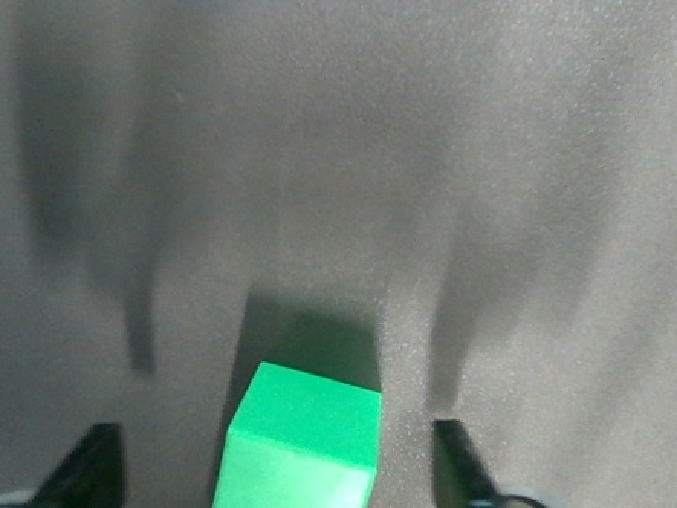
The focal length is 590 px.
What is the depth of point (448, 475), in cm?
13.1
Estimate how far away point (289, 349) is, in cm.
16.3
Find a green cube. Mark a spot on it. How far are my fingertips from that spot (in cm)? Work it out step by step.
Where the fingertips would meet: pixel (279, 466), depth ≈ 16.4 cm
Green cube: pixel (294, 470), depth ≈ 12.8 cm
Ahead = object depth − fingertip depth = 12.8 − 16.4 = -3.6 cm
Right of the fingertips ≈ 0.5 cm
Down from the fingertips ≈ -1.3 cm
Total distance = √(ahead² + right² + down²) = √((-3.6)² + 0.5² + (-1.3)²) = 3.9 cm
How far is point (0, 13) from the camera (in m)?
0.147
